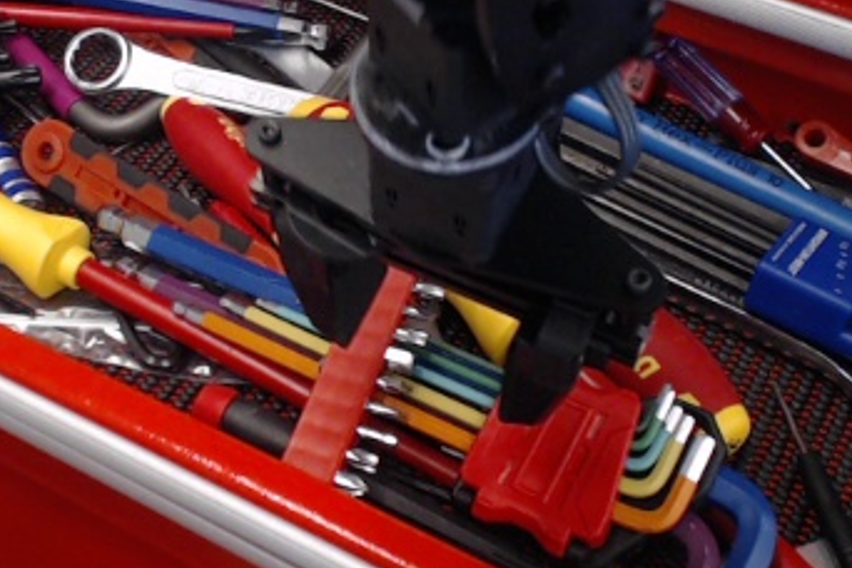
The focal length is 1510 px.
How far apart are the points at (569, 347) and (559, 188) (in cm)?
3.5
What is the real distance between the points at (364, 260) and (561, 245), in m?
0.080
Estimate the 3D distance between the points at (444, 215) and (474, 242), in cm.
0.9
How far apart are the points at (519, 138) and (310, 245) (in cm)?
7.8
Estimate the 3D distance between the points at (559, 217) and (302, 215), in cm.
6.0
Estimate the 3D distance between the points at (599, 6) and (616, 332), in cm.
9.9
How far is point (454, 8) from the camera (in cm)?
26.4
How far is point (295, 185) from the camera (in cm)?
35.3
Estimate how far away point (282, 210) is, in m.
0.354
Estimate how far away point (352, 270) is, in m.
0.390
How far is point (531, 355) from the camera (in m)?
0.340
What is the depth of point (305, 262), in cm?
36.1
